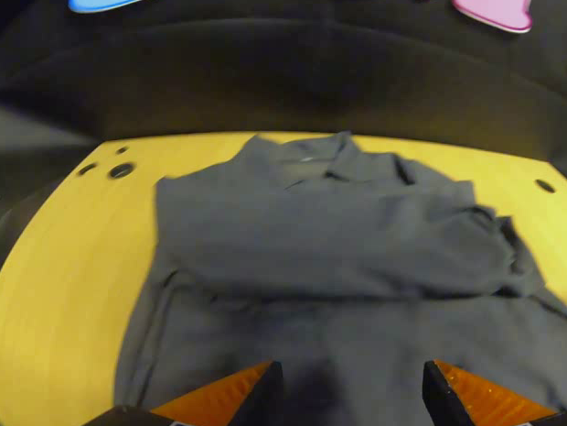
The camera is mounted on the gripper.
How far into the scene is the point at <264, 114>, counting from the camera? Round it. 20 inches
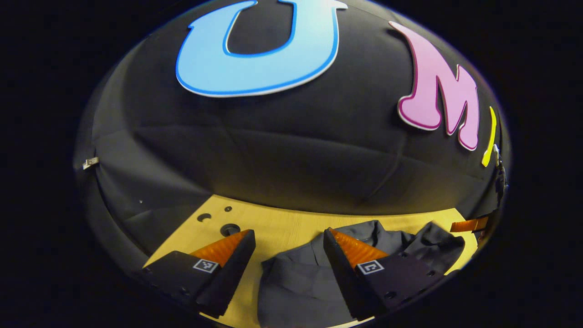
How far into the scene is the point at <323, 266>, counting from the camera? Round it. 9 inches
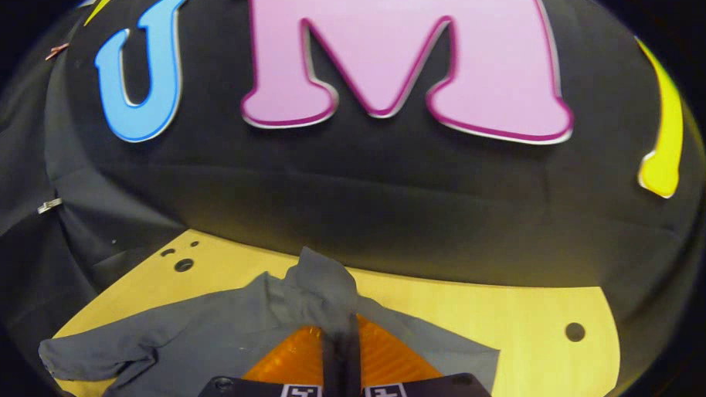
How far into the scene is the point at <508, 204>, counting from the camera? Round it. 11 inches
